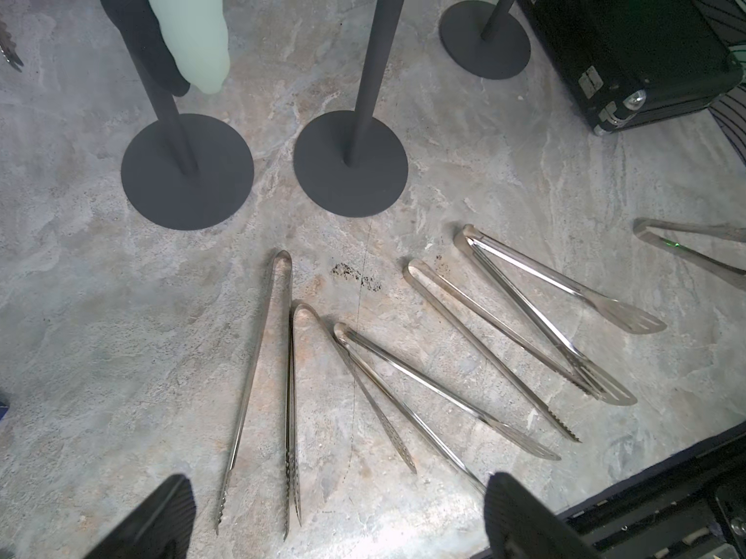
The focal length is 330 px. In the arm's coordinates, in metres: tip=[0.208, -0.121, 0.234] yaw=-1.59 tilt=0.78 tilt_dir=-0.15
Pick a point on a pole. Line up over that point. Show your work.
Pole: at (378, 33)
Going straight down, the gripper lands at: (306, 431)
Offset right in the image ~ 0.042 m
Offset up in the image ~ 0.282 m
Image right, in the arm's axes = (cos(yaw), sin(yaw)) = (cos(-1.59), sin(-1.59)) = (-0.019, -1.000)
Image up, in the arm's axes = (-sin(yaw), cos(yaw)) = (1.000, -0.019)
Move = offset right * image right + offset up * image up = 0.042 * (-0.019, -1.000) + 0.282 * (1.000, -0.019) = (0.281, -0.047) m
New position = tip + move = (0.208, -0.121) + (0.281, -0.047) = (0.489, -0.168) m
Length of the move = sqrt(0.281**2 + (-0.047)**2) = 0.285 m
Lined up to begin with (within 0.02 m)? 0.285 >= 0.02, so no
